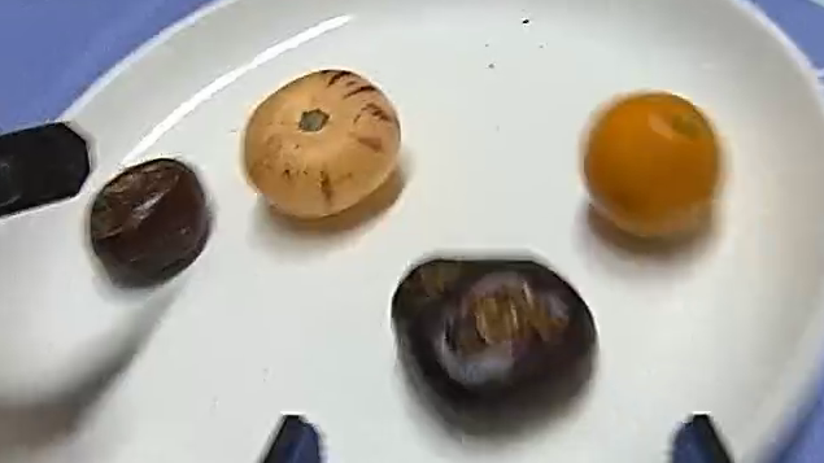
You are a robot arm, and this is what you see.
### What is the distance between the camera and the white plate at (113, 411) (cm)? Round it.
20 centimetres

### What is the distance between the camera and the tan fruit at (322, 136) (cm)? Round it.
22 centimetres

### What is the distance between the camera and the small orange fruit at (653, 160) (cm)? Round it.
19 centimetres

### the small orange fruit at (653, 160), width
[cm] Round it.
3 centimetres

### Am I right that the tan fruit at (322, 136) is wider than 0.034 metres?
yes

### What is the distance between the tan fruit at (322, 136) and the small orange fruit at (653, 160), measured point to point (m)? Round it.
0.09 metres

